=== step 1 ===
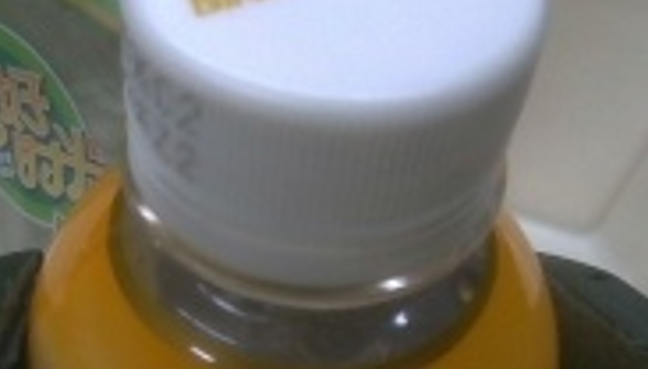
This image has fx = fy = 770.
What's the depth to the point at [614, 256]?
~24.6 cm
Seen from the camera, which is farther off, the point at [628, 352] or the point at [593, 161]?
The point at [593, 161]
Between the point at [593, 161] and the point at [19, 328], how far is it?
~19.7 cm
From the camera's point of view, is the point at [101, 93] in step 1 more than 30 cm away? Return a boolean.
False
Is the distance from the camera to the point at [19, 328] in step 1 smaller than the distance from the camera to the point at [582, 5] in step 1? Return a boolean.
True
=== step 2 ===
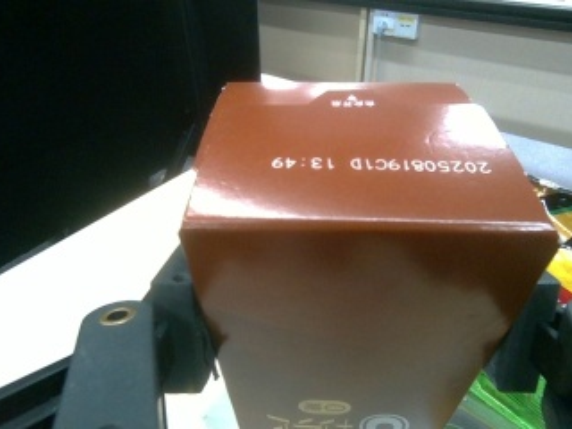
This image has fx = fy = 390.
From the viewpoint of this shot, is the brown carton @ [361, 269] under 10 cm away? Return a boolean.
True
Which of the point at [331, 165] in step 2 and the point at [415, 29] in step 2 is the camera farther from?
The point at [415, 29] in step 2
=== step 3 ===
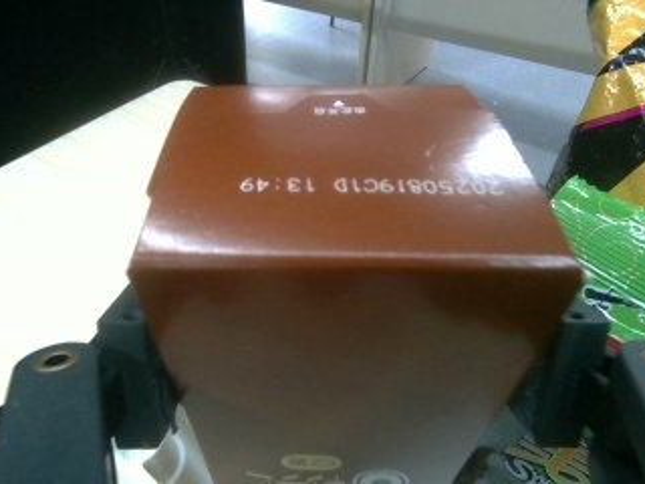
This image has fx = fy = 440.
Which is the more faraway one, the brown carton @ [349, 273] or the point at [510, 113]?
The point at [510, 113]
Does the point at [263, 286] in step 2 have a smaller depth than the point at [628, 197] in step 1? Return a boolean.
True
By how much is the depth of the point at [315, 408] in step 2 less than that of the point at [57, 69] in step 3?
94.0 cm
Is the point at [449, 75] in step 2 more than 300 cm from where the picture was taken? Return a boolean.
False
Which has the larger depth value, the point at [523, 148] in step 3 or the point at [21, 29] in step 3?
The point at [523, 148] in step 3
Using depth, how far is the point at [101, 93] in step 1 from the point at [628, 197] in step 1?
~16.6 cm
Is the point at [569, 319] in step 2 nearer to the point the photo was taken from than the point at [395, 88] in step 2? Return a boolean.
True
